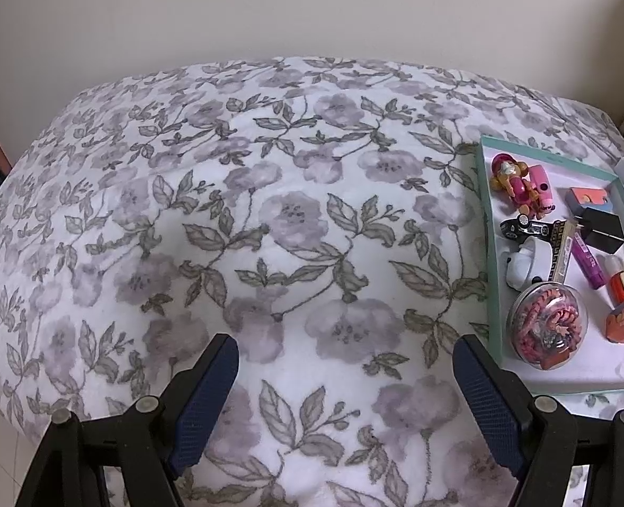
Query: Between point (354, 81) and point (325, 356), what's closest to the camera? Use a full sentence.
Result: Out of point (354, 81) and point (325, 356), closest to the camera is point (325, 356).
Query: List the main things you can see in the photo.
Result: There is a floral cloth, a pale tray with a green rim holding a toy figure, a small toy car, a round clear container of pink items and other small objects, and two dark gripper fingers in front of a plain wall.
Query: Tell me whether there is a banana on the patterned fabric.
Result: No, there isn't.
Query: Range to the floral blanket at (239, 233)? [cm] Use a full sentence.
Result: In camera coordinates, the floral blanket at (239, 233) has a depth of 32.0 cm.
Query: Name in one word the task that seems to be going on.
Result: Picking
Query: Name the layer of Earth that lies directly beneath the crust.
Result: The mantle
